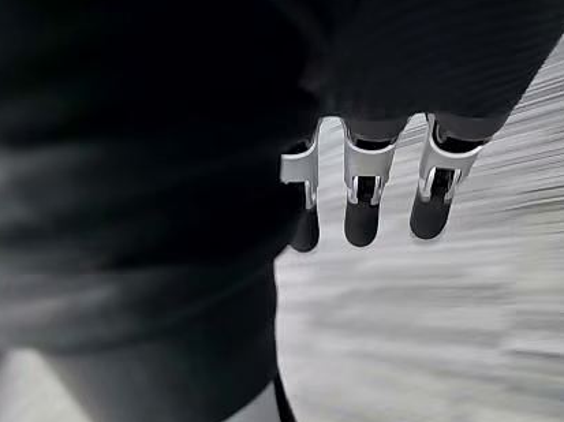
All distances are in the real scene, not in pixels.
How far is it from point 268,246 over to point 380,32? approximately 4.1cm
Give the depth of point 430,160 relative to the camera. approximately 15.6cm
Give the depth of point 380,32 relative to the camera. approximately 7.3cm
